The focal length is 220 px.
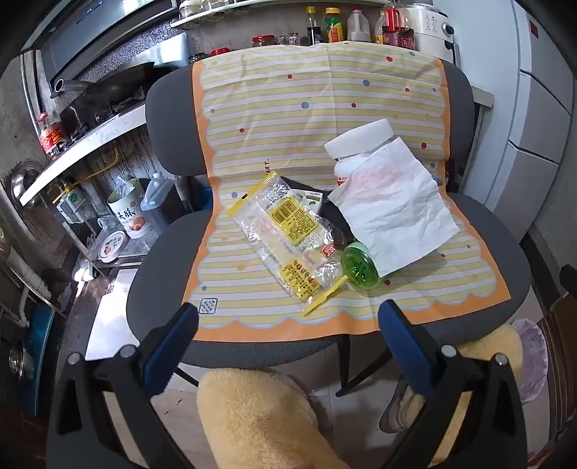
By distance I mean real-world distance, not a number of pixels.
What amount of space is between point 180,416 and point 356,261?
845 millimetres

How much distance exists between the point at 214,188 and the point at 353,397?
731 mm

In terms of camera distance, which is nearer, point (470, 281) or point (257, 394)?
point (257, 394)

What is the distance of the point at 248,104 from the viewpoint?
39.1 centimetres

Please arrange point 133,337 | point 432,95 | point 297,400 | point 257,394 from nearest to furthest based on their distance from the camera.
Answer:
point 257,394, point 297,400, point 432,95, point 133,337

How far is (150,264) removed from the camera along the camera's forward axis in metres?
0.397

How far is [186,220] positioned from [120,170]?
91.9 centimetres

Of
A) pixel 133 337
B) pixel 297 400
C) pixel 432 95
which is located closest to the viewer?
pixel 297 400

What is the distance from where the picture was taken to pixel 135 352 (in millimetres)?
63

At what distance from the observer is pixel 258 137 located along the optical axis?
432mm

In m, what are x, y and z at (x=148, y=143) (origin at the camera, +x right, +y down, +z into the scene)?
(-0.708, -0.507, 0.884)

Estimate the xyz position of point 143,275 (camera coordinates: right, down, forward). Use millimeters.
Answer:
(-293, 64, 379)

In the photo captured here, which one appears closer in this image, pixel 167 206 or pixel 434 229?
pixel 434 229

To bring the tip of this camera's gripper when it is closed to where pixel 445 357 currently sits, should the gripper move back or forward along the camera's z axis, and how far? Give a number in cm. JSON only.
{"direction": "back", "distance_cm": 7.1}

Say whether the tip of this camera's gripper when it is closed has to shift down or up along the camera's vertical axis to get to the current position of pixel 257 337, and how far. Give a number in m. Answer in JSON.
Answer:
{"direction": "down", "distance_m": 0.093}

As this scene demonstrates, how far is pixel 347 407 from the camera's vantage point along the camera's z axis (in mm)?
540

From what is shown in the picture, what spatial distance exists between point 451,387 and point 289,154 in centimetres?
47.0

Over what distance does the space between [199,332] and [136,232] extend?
100.6cm

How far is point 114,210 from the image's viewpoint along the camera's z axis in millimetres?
885

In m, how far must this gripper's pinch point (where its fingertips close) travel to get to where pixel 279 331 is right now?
0.175

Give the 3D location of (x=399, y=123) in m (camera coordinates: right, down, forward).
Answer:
(0.240, -0.258, 0.384)

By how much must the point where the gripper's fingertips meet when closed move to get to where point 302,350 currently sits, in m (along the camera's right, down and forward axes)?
(0.019, 0.108, 0.140)

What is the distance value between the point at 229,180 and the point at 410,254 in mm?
408

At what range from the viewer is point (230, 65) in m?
0.349

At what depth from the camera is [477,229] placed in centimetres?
35.8

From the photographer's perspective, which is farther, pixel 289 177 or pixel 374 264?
pixel 289 177

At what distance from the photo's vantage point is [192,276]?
37.1cm
